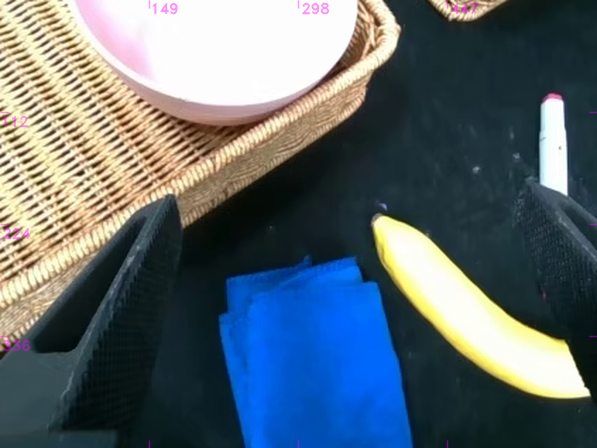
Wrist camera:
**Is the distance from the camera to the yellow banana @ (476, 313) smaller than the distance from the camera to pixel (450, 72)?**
Yes.

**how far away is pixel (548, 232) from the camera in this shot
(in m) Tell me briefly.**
Depth: 0.104m.

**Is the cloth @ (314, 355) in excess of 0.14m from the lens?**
Yes.

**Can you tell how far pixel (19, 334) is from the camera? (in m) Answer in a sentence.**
Its depth is about 0.252m.

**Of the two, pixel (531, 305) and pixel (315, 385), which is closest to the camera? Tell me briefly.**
Going with pixel (315, 385).

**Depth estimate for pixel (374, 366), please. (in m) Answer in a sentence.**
Pixel (374, 366) sits about 0.248m away.

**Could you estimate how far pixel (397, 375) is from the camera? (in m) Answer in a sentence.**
It's about 0.255m away.

